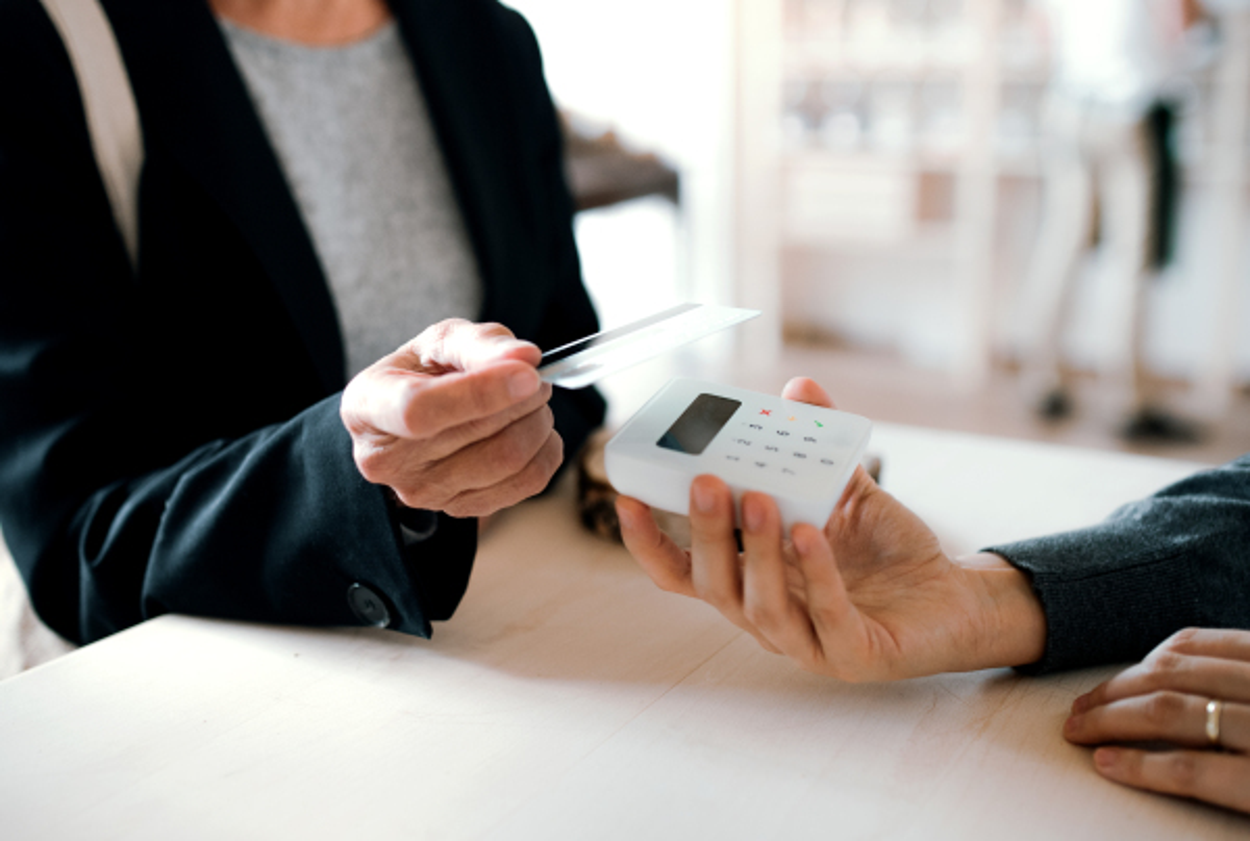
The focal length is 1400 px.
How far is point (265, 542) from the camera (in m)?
0.516
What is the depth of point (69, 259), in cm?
57.1
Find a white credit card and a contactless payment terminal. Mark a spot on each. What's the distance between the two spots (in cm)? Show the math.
White credit card: at (634, 344), depth: about 45.2 cm
Contactless payment terminal: at (738, 448), depth: about 44.7 cm
Offset in the image plane: about 4.7 cm
Depth offset = 45.2 - 44.7 = 0.5 cm
Straight-line distance = sqrt(offset in the image plane^2 + depth offset^2) = sqrt(4.7^2 + 0.5^2) = 4.7 cm
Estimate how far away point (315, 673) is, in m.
0.486
